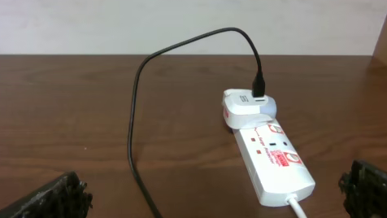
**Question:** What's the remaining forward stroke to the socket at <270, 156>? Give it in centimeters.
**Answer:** about 18.0 cm

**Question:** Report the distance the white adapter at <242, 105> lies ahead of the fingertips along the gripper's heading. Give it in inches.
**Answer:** about 9.5 in

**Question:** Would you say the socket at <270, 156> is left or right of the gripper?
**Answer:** right

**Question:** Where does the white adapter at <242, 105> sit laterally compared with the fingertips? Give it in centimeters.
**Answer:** 4.6 cm right

